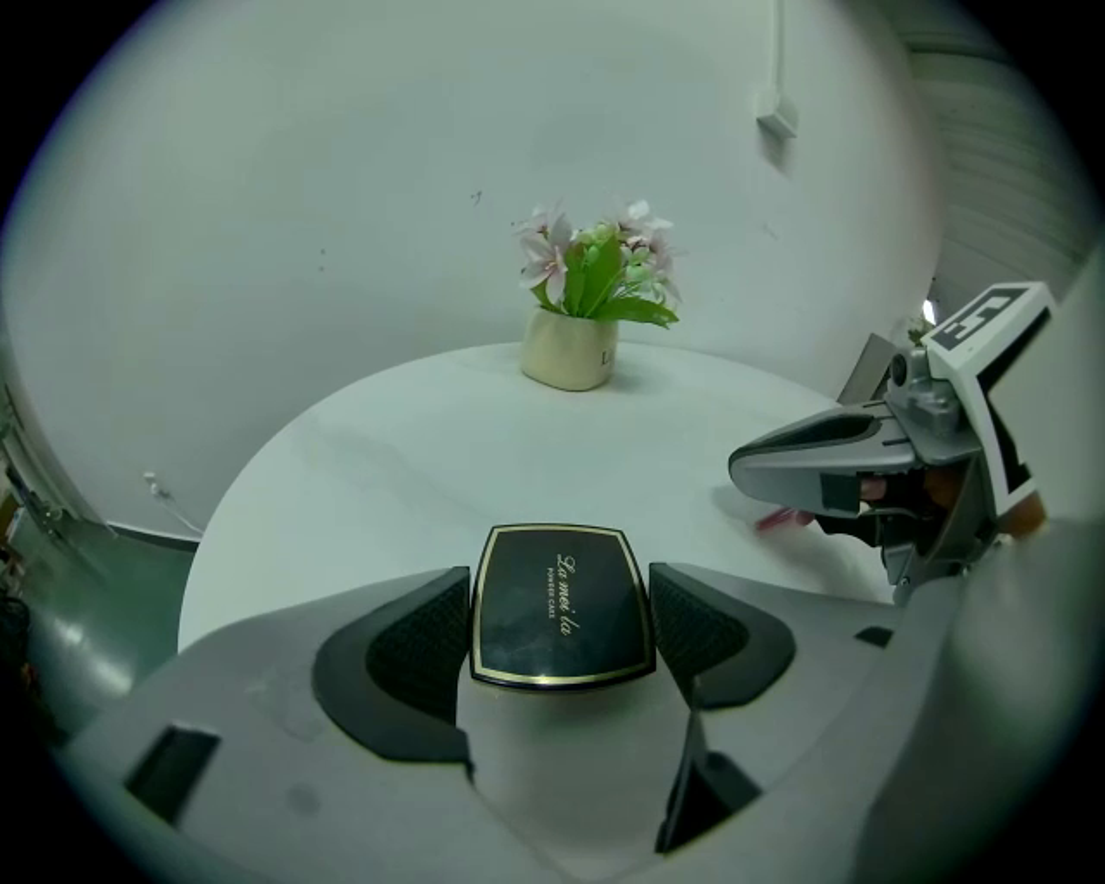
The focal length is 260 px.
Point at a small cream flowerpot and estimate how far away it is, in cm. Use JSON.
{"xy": [565, 351], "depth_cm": 25.7}
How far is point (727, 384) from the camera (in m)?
0.396
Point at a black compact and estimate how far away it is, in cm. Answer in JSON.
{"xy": [561, 618], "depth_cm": 8.7}
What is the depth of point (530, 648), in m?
0.078
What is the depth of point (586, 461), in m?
0.195
